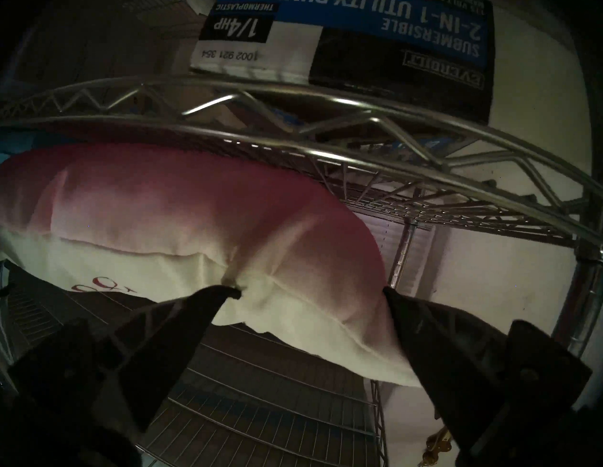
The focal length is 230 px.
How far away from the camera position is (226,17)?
135 millimetres

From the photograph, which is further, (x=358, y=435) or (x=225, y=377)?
(x=225, y=377)

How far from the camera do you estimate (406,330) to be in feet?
0.292

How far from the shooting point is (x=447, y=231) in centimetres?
55.7

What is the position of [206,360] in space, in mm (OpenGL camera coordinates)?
(-182, -245, -423)

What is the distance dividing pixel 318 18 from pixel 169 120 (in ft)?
0.369

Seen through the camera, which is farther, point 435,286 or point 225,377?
point 435,286

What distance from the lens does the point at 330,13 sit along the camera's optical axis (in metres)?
0.125

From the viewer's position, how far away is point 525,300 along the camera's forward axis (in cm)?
51.6

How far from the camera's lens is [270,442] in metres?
0.285

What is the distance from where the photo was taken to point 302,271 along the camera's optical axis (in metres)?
0.100

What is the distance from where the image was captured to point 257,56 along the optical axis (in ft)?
0.442

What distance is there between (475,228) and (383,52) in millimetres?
231

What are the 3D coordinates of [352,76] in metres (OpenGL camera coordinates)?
(0.030, 0.092, -0.127)

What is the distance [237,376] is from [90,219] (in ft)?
1.303

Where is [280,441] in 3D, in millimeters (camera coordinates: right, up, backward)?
(-30, -300, -293)

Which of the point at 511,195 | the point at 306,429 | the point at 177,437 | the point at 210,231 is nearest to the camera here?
the point at 511,195

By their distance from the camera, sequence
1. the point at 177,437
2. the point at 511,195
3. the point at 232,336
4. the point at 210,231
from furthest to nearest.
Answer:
the point at 232,336
the point at 177,437
the point at 210,231
the point at 511,195

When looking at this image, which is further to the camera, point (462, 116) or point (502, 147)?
point (462, 116)

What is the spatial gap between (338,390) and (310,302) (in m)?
0.440

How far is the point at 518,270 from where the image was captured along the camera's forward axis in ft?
1.690

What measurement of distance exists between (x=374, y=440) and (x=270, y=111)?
18.37 inches

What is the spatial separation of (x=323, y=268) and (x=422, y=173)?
2.18 inches
